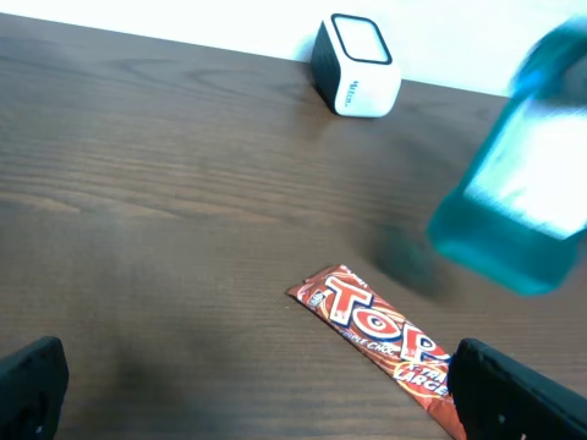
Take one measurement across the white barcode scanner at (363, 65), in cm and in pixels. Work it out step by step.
True size: about 11.5 cm
Opposite edges: (311, 65), (396, 65)
Size in pixels = 396 - 311 = 85 px
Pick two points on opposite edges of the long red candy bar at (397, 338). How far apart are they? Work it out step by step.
True size: about 3.6 cm
Opposite edges: (376, 364), (411, 324)
Size in pixels = sqrt((411 - 376)^2 + (364 - 324)^2) = 53 px
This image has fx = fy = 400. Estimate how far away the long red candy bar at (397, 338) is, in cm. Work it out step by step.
Depth = focal length * true size / size in pixels = 400 * 3.6 / 53 = 27.2 cm
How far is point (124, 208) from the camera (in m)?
0.314
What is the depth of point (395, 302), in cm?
30.6
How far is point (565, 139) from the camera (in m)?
0.202
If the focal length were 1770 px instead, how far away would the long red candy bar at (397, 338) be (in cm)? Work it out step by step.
Depth = focal length * true size / size in pixels = 1770 * 3.6 / 53 = 120.2 cm
